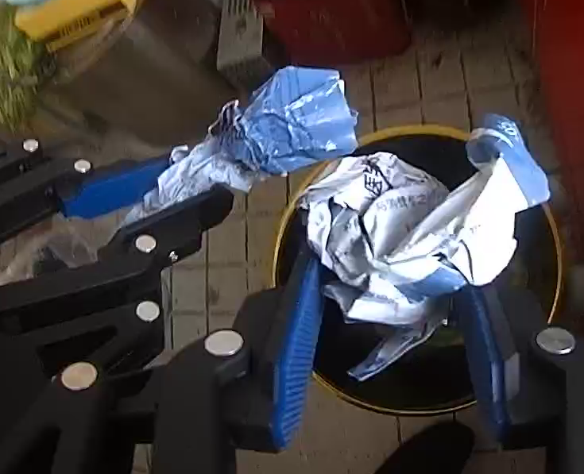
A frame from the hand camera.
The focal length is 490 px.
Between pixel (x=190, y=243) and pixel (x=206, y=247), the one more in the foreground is pixel (x=190, y=243).
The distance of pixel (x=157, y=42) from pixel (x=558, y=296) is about 81.7 cm.
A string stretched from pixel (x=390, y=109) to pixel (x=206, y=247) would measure 49.3 cm.
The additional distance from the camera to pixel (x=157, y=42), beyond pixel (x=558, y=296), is 53.3 cm.
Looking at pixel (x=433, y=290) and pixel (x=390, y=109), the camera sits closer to pixel (x=433, y=290).
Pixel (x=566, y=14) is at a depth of 40.9 cm.
